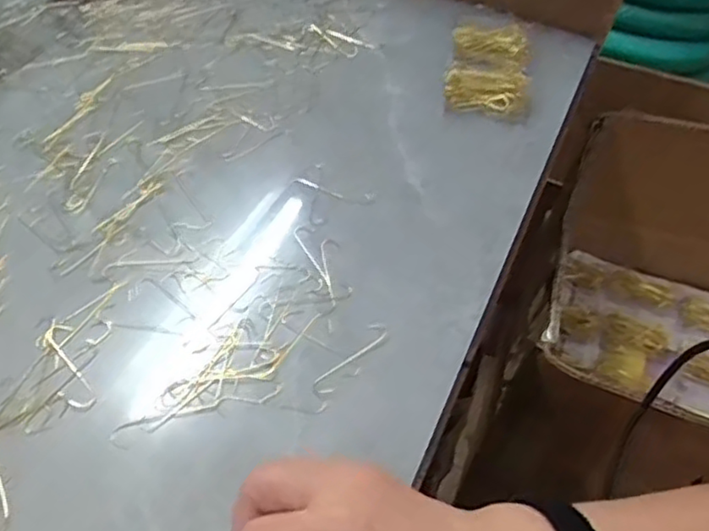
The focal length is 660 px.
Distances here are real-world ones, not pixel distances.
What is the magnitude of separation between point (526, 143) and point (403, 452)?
1.035 ft

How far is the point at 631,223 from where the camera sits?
81.2 cm

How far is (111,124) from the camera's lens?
550mm

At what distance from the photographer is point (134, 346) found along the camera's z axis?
41.8 cm

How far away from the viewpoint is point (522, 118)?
58.3 cm

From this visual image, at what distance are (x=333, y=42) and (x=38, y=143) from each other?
291mm

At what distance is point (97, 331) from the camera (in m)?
0.42

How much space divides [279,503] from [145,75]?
44.6 cm

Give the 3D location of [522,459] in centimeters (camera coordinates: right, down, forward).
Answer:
(16.8, 19.4, 66.5)

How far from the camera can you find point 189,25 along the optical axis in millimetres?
671

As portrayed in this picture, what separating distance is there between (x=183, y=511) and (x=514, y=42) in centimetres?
51.1

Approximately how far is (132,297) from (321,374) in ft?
0.46

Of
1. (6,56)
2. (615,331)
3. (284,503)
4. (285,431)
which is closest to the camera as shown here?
(284,503)

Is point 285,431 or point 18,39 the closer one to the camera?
point 285,431

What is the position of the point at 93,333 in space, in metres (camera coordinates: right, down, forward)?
(-0.166, 0.043, 0.422)

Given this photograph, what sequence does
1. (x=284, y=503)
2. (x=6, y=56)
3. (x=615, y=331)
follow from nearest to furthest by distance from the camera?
(x=284, y=503) < (x=6, y=56) < (x=615, y=331)

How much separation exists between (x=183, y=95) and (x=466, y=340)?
330 mm

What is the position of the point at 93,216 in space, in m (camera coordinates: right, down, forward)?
(-0.192, -0.036, 0.490)

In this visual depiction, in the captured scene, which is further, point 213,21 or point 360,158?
point 213,21

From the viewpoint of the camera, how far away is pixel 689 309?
0.82 m

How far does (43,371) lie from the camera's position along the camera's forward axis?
0.40 m

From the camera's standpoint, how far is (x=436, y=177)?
531 millimetres

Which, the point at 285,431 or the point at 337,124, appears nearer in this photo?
the point at 285,431
